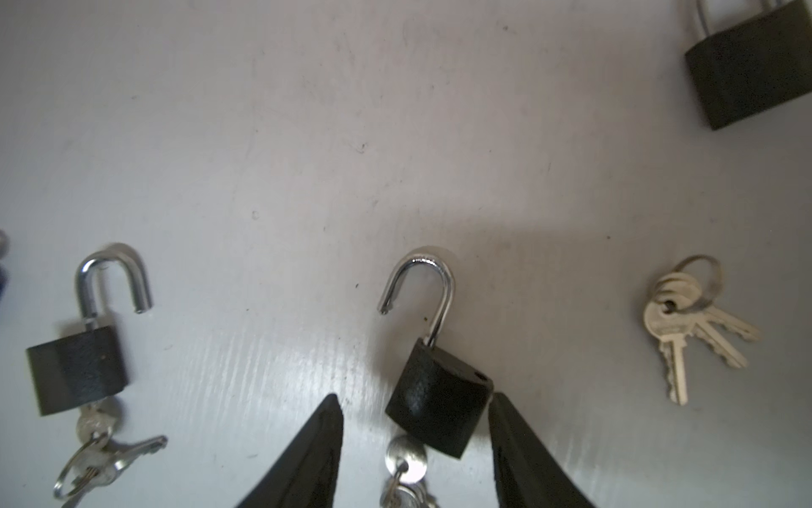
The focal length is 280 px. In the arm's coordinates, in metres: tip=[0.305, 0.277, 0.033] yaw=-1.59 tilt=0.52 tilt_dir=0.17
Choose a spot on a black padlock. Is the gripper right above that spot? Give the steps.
Black padlock: pixel (438, 405)
Where the gripper would land: (415, 395)
Error right in the picture ≈ 0.009 m
Error up in the picture ≈ -0.003 m
Picture right, in the arm's axes = (cos(yaw), sin(yaw)) = (cos(-1.59), sin(-1.59)) = (-0.019, -1.000)
Picture up, in the arm's axes = (-sin(yaw), cos(yaw)) = (1.000, -0.019)
Move = error right × picture right + error up × picture up = 0.009 × (-0.019, -1.000) + (-0.003) × (1.000, -0.019) = (-0.003, -0.009) m
New position = tip + move = (0.305, 0.277) + (-0.003, -0.009) = (0.302, 0.268) m
Distance to move = √((-0.003)² + (-0.009)²) = 0.009 m
Lined up (within 0.02 m)? 0.009 < 0.02, so yes
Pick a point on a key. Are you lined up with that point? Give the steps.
Key: pixel (407, 458)
Where the gripper would land: (415, 395)
Error right in the picture ≈ -0.004 m
Error up in the picture ≈ -0.027 m
Picture right, in the arm's axes = (cos(yaw), sin(yaw)) = (cos(-1.59), sin(-1.59)) = (-0.019, -1.000)
Picture up, in the arm's axes = (-sin(yaw), cos(yaw)) = (1.000, -0.019)
Move = error right × picture right + error up × picture up = -0.004 × (-0.019, -1.000) + (-0.027) × (1.000, -0.019) = (-0.027, 0.005) m
New position = tip + move = (0.305, 0.277) + (-0.027, 0.005) = (0.278, 0.282) m
Distance to move = √((-0.027)² + 0.005²) = 0.027 m
Lined up (within 0.02 m)? 0.027 ≥ 0.02, so no
